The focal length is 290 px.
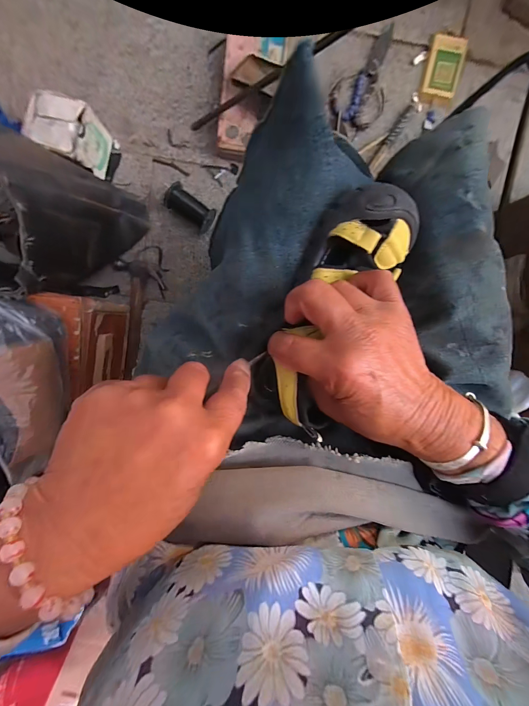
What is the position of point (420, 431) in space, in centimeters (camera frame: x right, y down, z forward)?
(10.0, 5.0, 18.8)

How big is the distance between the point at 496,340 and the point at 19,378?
520mm

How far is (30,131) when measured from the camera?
49.4 cm

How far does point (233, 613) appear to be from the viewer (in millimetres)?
146

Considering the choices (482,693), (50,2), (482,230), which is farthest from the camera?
(50,2)

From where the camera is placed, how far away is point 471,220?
230 millimetres

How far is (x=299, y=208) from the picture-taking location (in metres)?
0.227

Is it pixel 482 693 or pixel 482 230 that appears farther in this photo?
pixel 482 230

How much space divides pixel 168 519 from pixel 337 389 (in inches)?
4.52

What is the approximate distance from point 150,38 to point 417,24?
52.2cm

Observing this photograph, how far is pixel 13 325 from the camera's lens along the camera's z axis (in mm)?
369

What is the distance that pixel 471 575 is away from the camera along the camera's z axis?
7.13 inches

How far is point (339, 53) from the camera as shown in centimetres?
57.2

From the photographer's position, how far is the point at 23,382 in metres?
0.377

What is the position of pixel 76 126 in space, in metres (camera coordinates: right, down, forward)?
(-0.324, -0.391, 0.507)

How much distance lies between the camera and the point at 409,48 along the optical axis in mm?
580

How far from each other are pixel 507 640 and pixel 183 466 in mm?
202

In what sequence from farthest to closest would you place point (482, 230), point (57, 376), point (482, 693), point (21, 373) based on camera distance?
point (57, 376) → point (21, 373) → point (482, 230) → point (482, 693)

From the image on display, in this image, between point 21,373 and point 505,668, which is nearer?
point 505,668

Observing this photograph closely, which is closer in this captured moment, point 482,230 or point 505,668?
point 505,668

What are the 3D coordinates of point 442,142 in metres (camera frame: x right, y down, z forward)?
(0.146, -0.173, 0.241)
